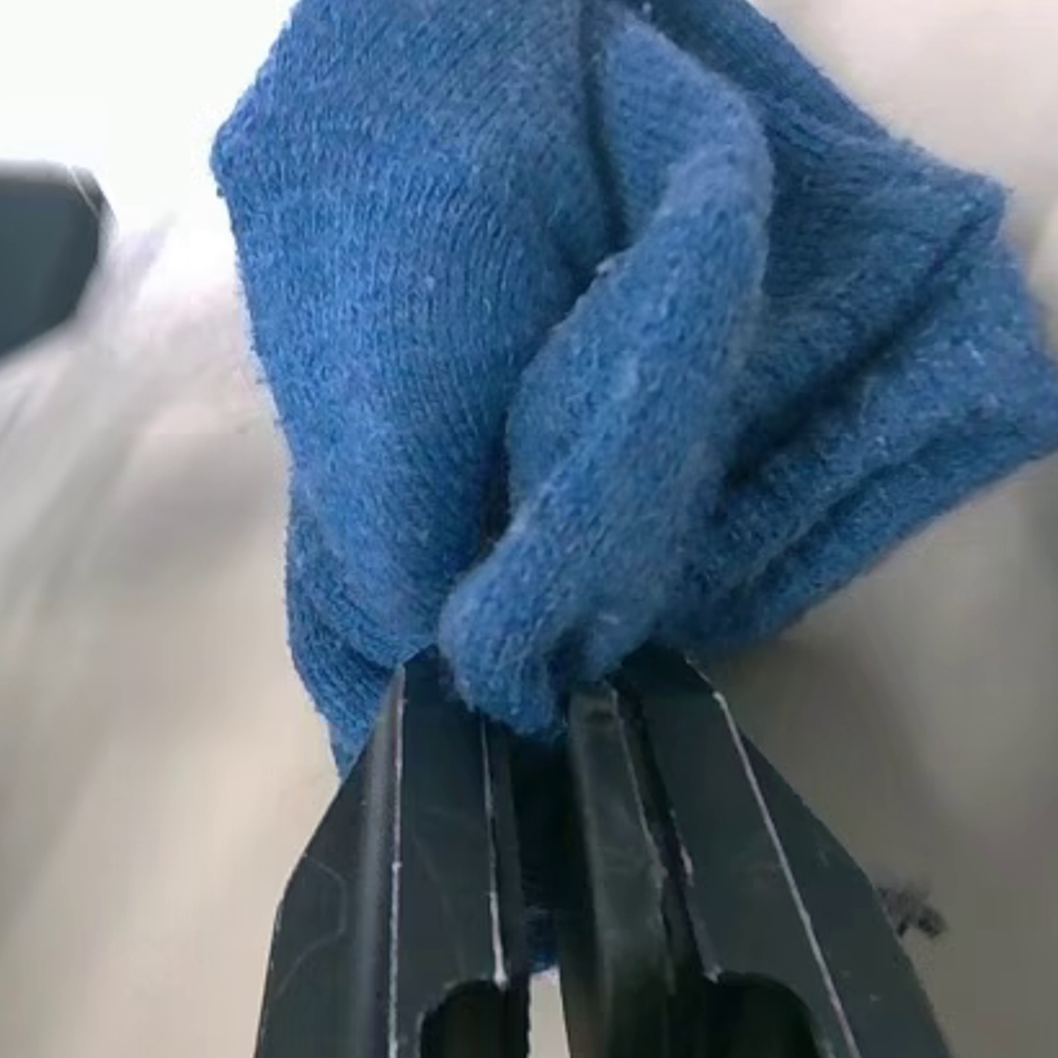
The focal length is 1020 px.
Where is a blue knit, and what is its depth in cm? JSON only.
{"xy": [636, 339], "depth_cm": 7.1}
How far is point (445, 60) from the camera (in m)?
0.09
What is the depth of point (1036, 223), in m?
0.10
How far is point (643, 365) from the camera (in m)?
0.07
